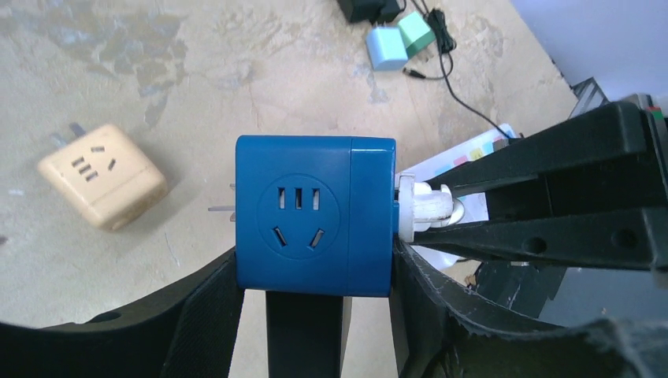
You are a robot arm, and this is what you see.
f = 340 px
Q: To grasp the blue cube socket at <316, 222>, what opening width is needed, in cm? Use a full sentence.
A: From the image, the width of the blue cube socket at <316, 222> is estimated at 5.7 cm.
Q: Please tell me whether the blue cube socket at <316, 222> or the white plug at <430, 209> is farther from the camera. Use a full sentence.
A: Of the blue cube socket at <316, 222> and the white plug at <430, 209>, the one with the larger depth is the white plug.
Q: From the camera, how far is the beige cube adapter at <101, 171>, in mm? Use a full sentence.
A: Looking through the camera, the beige cube adapter at <101, 171> is about 230 mm away.
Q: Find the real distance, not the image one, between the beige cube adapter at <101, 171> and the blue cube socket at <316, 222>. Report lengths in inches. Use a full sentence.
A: Going straight from the beige cube adapter at <101, 171> to the blue cube socket at <316, 222> covers 7.6 in.
